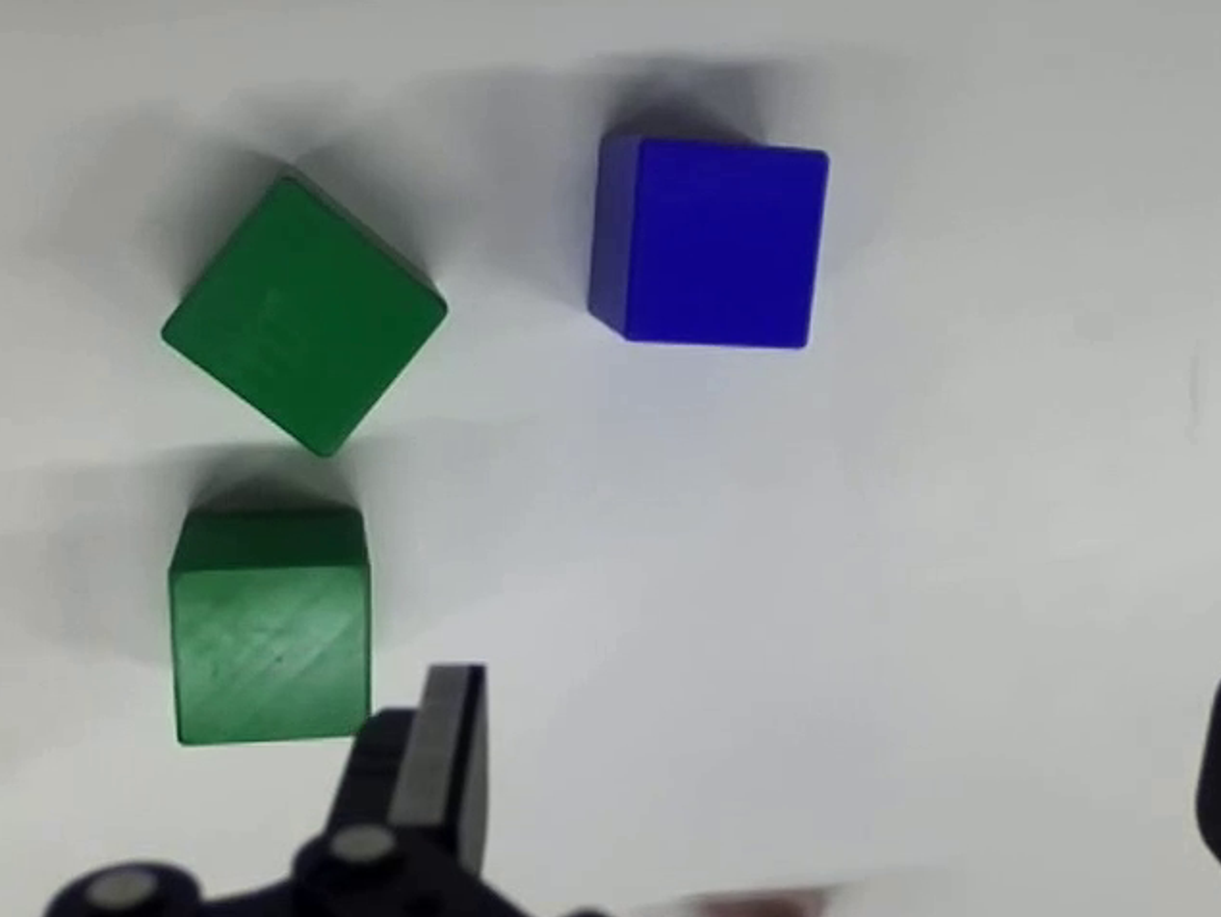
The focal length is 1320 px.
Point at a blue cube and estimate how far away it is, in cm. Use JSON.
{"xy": [721, 241], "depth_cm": 32.9}
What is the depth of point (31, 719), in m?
0.381
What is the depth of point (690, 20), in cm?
36.0
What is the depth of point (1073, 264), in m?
0.404
